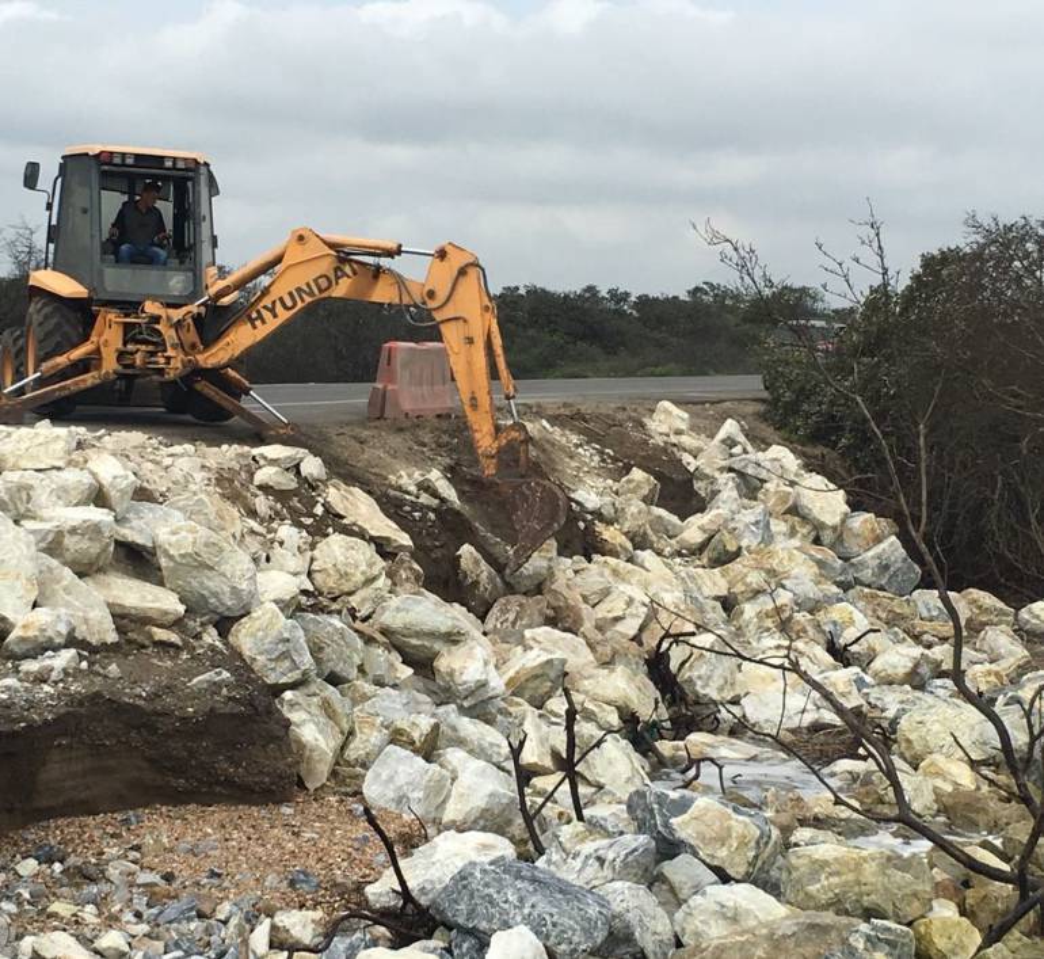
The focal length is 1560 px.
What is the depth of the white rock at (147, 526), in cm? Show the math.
Edge pixels: (115, 538), (185, 518)
Physical size ≈ 39.3 cm
Size in pixels = sqrt((185 - 115)^2 + (538 - 518)^2) = 73 px
Distance = focal length * physical size / size in pixels = 1560 * 39.3 / 73 = 839.8 cm
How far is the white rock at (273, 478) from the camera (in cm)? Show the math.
Edge pixels: (253, 476), (298, 482)
Physical size ≈ 31.4 cm
Size in pixels = sqrt((298 - 253)^2 + (482 - 476)^2) = 45 px
Distance = focal length * physical size / size in pixels = 1560 * 31.4 / 45 = 1088.5 cm
